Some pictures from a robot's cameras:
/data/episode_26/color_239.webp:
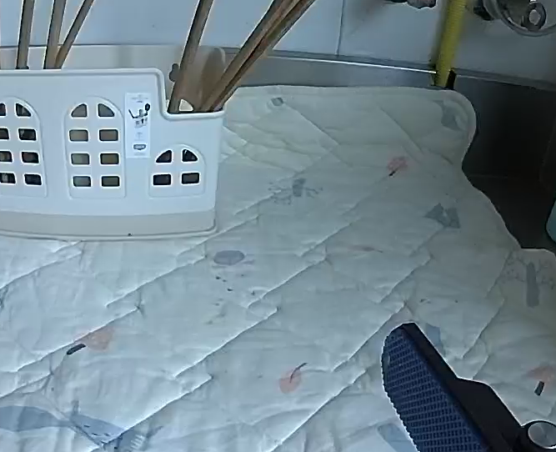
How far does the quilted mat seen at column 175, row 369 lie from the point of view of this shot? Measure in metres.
Roughly 0.299 m
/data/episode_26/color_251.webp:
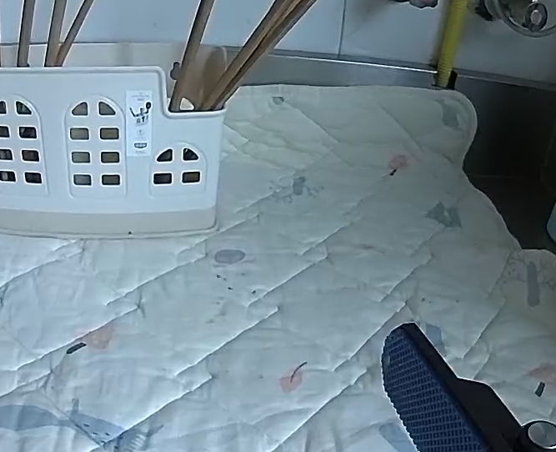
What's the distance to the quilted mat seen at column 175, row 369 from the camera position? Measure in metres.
Roughly 0.298 m
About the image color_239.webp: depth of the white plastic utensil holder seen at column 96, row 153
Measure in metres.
Roughly 0.358 m
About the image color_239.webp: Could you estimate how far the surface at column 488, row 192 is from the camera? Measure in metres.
Roughly 0.569 m
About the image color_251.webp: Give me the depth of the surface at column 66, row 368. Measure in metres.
Roughly 0.282 m
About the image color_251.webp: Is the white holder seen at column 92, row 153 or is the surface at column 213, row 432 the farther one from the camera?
The white holder seen at column 92, row 153
